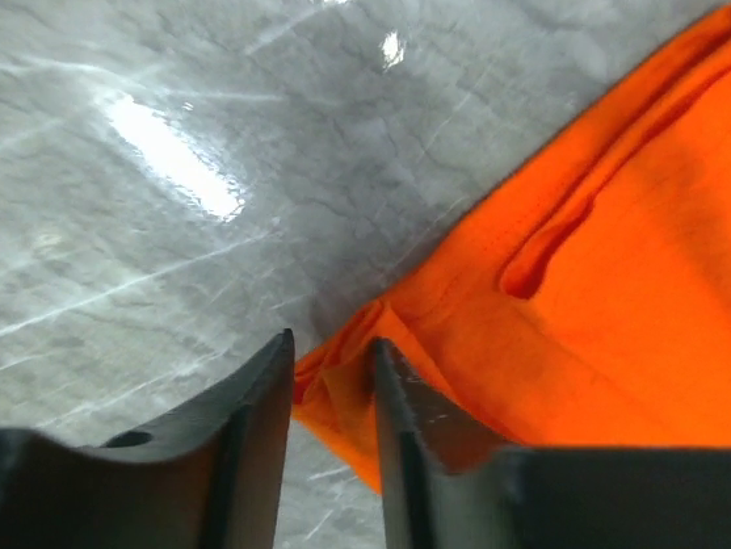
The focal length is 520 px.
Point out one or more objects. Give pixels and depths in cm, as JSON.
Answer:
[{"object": "orange t-shirt", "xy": [618, 269], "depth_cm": 16.6}]

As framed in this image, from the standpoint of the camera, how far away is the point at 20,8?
130mm

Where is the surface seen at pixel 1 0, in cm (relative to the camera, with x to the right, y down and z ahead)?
(-9.3, -7.0, 12.9)

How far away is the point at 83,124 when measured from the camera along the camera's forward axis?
0.14 m

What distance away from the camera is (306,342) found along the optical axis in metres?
0.17

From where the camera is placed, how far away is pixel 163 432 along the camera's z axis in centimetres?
7.7

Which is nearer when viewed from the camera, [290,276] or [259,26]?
[259,26]

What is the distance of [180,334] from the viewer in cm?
17.0

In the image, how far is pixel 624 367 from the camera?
0.18 m

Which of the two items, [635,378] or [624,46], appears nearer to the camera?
[624,46]

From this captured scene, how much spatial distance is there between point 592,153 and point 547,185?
15 millimetres

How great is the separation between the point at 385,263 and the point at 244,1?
8.3cm

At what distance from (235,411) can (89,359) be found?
4.35 inches

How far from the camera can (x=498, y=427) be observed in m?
0.19

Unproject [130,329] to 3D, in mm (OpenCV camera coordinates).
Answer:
(-78, 18, 168)

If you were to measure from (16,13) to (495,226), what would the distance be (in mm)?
143

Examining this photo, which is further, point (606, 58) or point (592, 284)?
point (592, 284)

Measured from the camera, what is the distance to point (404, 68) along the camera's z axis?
0.14m
